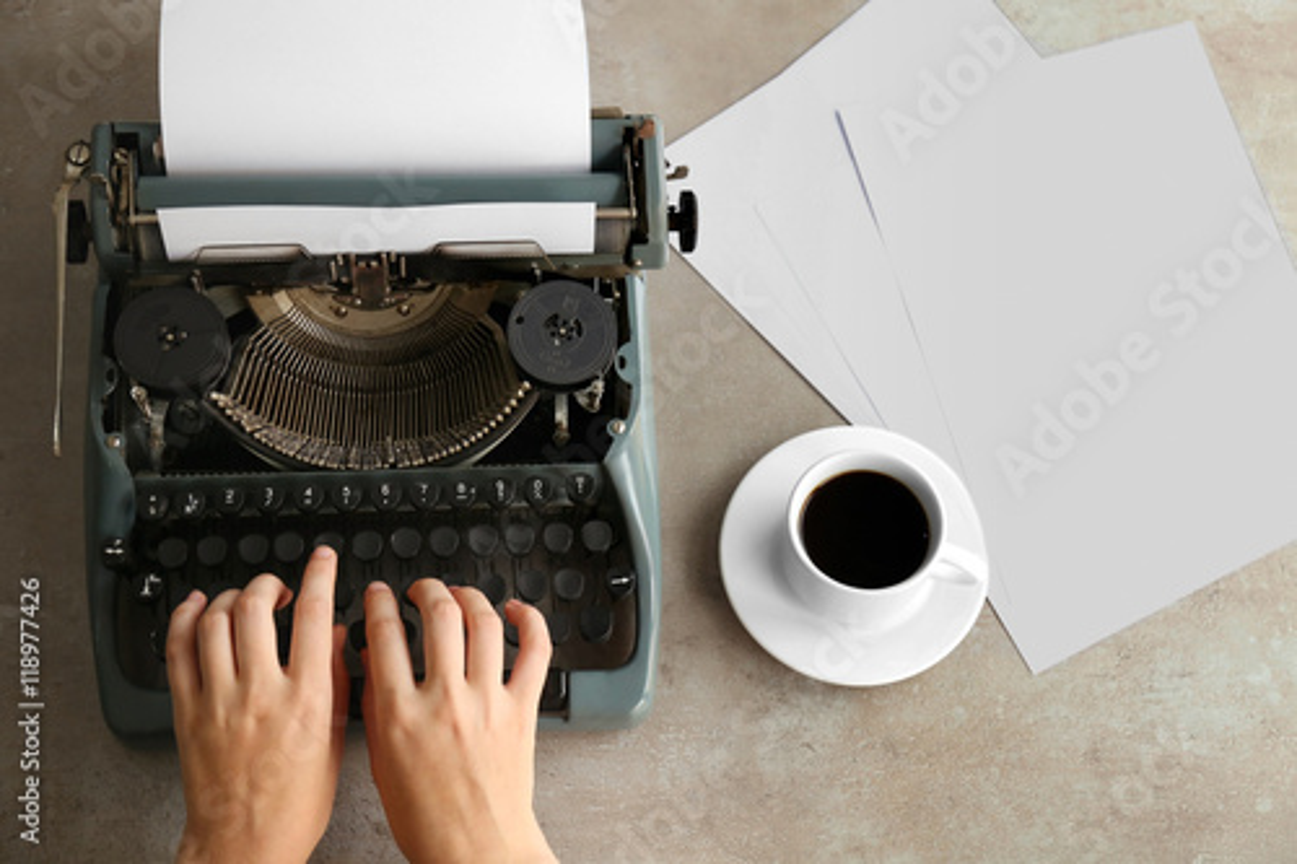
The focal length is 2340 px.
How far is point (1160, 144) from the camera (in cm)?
135.0
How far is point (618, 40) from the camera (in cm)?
135.5
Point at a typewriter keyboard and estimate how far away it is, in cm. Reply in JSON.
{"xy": [392, 548], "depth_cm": 117.4}
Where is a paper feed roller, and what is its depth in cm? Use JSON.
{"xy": [605, 188], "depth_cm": 111.0}
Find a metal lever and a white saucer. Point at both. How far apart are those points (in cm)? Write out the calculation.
Metal lever: pixel (60, 265), depth ≈ 112.5 cm
White saucer: pixel (818, 631), depth ≈ 121.8 cm
Offset in the image plane ≈ 41.3 cm
Depth offset = 121.8 − 112.5 = 9.3 cm
Distance = √(offset in the image plane² + depth offset²) = √(41.3² + 9.3²) = 42.3 cm
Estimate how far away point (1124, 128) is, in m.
1.35
